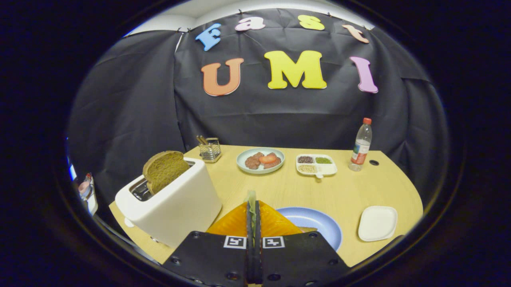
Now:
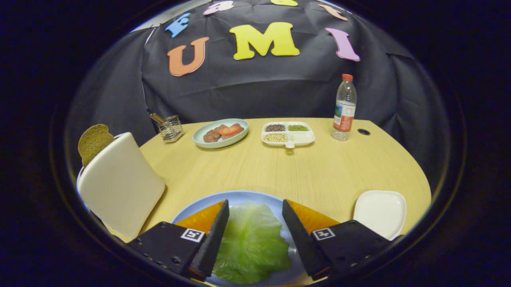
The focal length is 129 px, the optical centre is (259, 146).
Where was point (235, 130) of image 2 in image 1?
[273, 160]
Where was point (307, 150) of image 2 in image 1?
[330, 179]
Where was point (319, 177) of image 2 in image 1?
[339, 199]
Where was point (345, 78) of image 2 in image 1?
[365, 122]
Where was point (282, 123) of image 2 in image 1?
[311, 155]
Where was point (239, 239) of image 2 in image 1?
hidden
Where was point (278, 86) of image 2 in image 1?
[307, 118]
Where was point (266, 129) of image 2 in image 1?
[298, 160]
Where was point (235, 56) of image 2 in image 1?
[269, 85]
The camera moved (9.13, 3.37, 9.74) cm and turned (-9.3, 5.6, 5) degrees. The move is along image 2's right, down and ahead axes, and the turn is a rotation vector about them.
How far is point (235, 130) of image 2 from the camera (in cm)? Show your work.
In image 1: (273, 160)
Lens distortion: small
With the camera's turn undone = (273, 160) rotated by (9.3, -5.6, -5) degrees = (261, 138)
Disparity in x = 261 - 235 = 26 px
Pixels from centre = 261 - 259 = 2 px
Depth = (focal length · move right - pixels from centre · move ahead) / disparity = (129 · 9.13 - 2 · 9.74) / 26 = (1177.77 - 19.48) / 26 = 1158.29 / 26 = 44.5 cm
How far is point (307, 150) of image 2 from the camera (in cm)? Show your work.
In image 1: (330, 179)
Lens distortion: too large to triangulate
Estimated depth ≈ 33.1 cm
